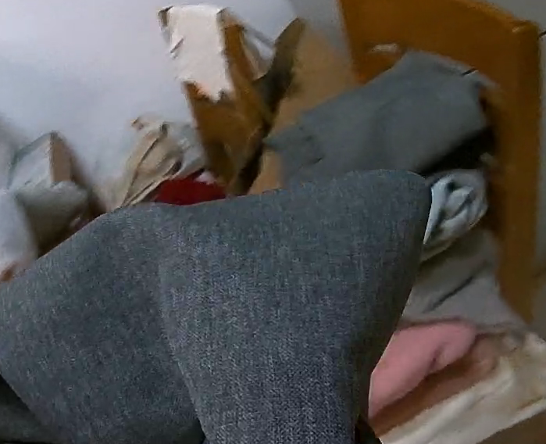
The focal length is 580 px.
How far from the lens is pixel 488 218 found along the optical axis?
73.6 cm

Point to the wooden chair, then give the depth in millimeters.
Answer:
(511, 118), 627 millimeters

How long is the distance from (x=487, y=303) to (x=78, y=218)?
0.630 m

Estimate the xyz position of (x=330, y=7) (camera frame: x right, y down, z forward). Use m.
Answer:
(0.121, -0.463, 1.194)

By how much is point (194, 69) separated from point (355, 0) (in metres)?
0.498

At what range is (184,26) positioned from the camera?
1.199 m

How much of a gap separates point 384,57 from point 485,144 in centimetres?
26.0

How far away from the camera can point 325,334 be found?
4.46 inches

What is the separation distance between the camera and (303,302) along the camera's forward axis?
11.8 centimetres

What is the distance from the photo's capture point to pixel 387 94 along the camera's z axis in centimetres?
72.8

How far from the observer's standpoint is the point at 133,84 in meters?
1.368

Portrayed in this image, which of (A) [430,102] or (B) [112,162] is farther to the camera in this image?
(B) [112,162]

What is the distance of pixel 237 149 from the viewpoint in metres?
1.315

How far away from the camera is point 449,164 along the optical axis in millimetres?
699

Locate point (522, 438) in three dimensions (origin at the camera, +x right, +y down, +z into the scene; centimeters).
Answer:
(52.0, 43.6, 106.9)

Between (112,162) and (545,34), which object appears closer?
(545,34)

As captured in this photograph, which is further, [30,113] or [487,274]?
[30,113]
